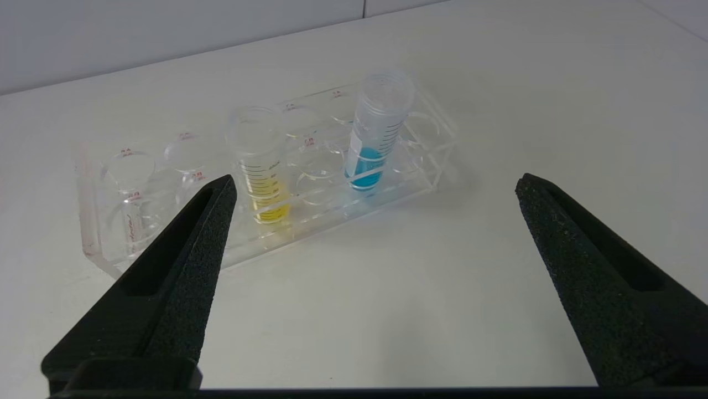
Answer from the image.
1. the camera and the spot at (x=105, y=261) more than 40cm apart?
no
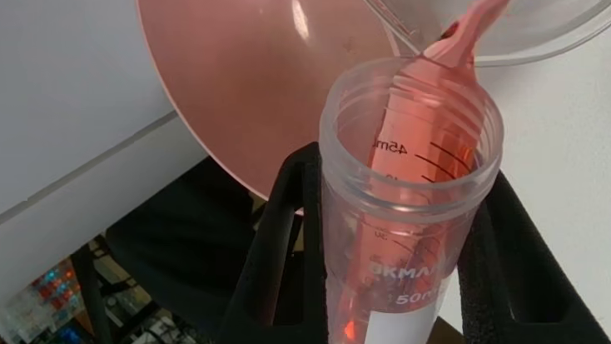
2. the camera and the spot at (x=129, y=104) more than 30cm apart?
yes
